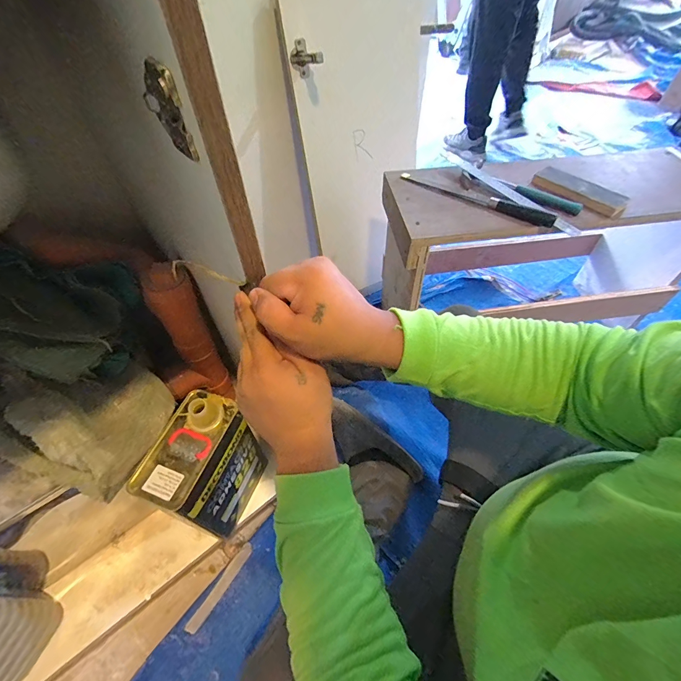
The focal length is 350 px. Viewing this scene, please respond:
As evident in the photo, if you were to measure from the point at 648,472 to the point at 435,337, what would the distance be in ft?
0.535

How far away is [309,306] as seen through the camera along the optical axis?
0.889 feet

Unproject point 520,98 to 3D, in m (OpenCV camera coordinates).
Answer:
(0.853, -1.147, 1.645)

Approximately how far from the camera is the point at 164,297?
1.714ft

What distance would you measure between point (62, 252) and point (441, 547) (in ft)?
2.454

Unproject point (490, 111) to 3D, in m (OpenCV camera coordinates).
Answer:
(0.728, -1.110, 1.683)

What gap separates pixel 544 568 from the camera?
10.26 inches

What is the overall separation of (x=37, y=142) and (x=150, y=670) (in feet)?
2.942

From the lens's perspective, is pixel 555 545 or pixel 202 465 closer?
pixel 555 545

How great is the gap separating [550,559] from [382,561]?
533mm

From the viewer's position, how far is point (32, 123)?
53.7 cm

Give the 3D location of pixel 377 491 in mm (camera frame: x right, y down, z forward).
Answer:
(74, 306, 700)

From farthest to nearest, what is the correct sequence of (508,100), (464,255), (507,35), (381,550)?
(508,100) > (507,35) > (464,255) > (381,550)

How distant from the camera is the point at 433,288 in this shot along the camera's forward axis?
3.881 ft

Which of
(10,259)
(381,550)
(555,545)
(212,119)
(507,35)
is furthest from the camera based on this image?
(507,35)

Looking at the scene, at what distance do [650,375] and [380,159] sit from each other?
2.668ft

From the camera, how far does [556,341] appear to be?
0.323 metres

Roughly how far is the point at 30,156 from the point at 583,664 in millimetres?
859

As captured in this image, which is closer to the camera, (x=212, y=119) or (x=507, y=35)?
(x=212, y=119)

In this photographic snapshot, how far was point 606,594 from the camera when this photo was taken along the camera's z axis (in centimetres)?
20.8

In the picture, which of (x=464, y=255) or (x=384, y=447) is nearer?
(x=384, y=447)

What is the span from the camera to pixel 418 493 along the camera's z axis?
75.8cm

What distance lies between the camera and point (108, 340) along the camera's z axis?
54.4 cm
